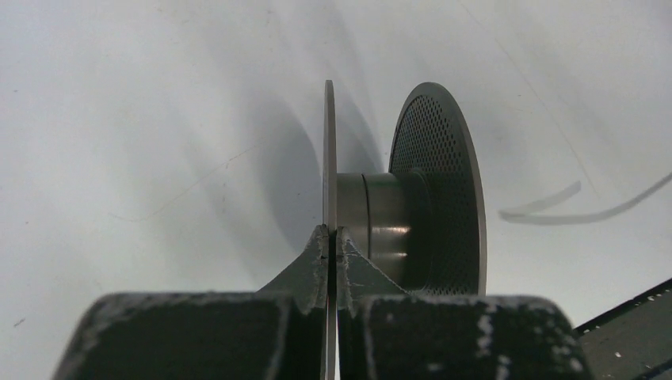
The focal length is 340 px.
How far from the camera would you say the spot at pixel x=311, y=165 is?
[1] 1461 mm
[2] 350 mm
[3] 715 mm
[2]
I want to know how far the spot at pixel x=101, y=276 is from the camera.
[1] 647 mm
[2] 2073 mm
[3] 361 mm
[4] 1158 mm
[3]
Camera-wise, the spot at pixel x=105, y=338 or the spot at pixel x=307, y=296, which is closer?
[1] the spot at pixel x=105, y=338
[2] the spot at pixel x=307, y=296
[1]
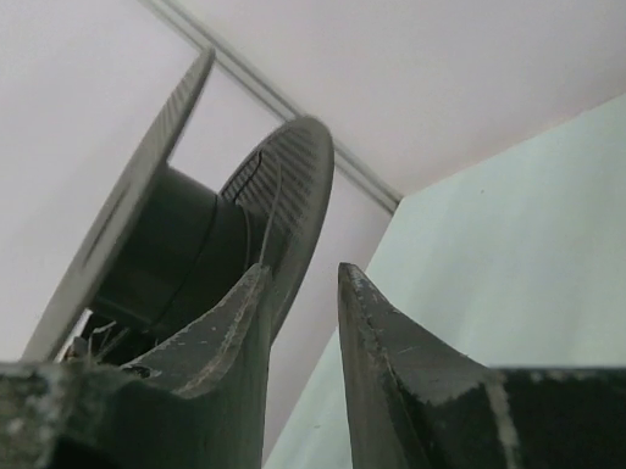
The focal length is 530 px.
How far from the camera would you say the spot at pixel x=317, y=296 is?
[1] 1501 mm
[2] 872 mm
[2]
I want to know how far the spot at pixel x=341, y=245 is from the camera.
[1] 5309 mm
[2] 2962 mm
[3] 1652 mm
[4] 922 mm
[4]
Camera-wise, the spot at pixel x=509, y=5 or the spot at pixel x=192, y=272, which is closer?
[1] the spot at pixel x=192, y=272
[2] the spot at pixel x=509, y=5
[1]
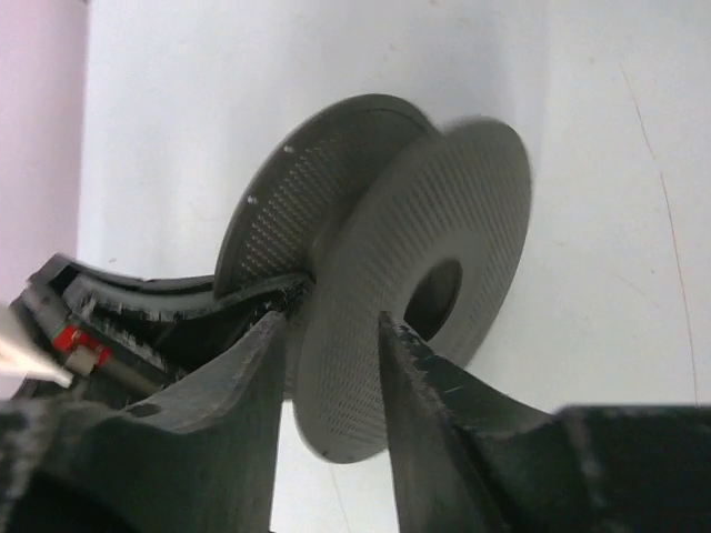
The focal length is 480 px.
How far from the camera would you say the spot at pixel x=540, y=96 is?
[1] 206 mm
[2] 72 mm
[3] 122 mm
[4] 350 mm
[4]
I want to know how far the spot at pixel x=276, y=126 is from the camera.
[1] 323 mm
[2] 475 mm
[2]
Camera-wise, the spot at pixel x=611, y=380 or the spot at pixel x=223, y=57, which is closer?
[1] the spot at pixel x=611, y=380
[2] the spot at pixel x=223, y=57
[1]
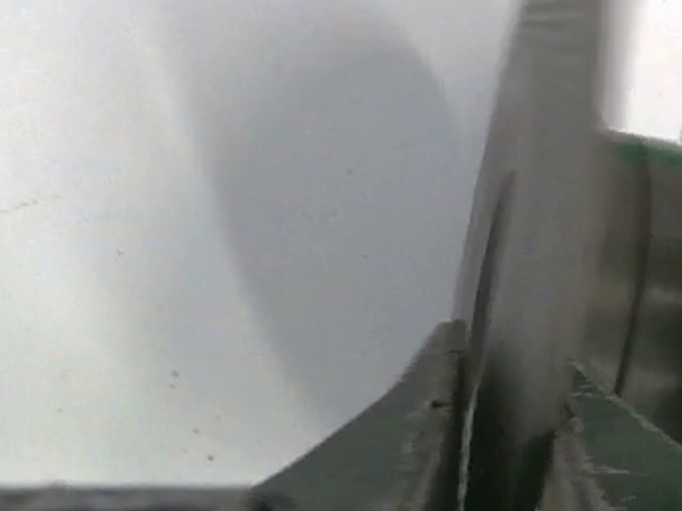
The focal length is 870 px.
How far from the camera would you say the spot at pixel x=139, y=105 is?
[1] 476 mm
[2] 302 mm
[2]
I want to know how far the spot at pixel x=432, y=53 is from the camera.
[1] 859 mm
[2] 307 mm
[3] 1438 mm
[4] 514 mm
[2]
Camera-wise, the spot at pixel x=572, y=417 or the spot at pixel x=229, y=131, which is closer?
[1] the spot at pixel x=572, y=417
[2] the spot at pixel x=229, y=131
[1]
